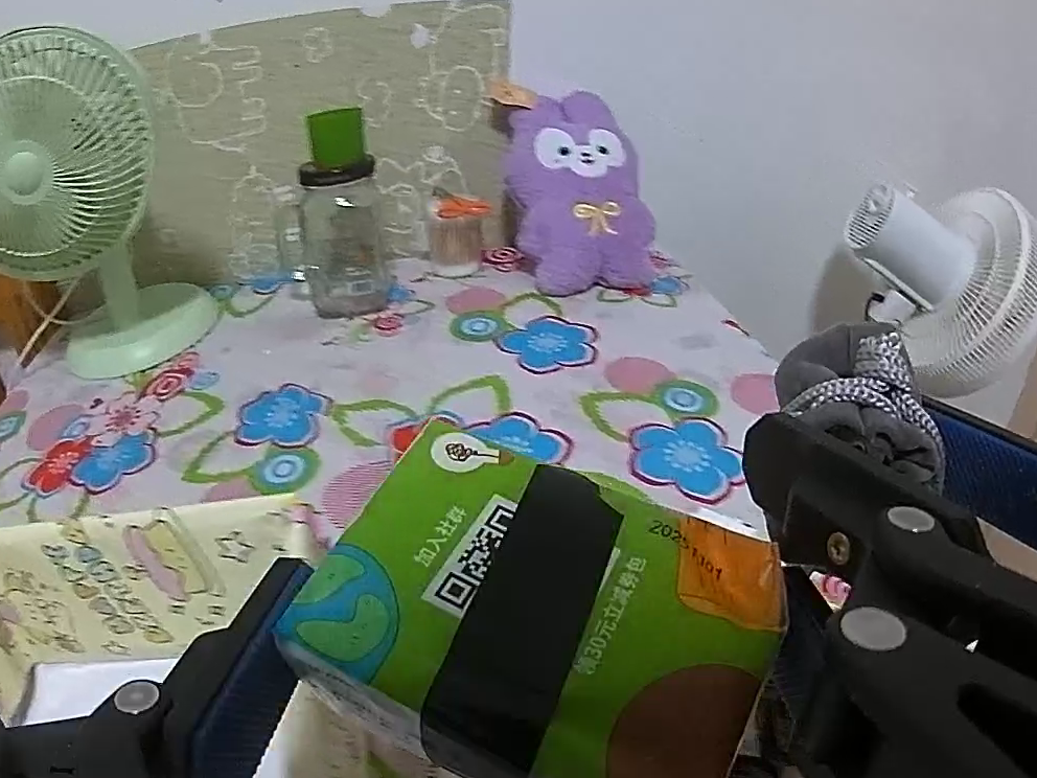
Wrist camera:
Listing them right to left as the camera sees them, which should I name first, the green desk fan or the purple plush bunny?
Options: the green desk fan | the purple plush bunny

the purple plush bunny

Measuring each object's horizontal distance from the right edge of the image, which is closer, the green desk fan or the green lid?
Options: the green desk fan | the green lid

the green lid

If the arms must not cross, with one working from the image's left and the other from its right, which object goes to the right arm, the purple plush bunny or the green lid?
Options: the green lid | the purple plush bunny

the purple plush bunny

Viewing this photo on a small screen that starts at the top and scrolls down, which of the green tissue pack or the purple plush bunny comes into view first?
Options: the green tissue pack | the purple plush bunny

the purple plush bunny

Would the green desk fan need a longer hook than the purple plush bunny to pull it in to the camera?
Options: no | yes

no

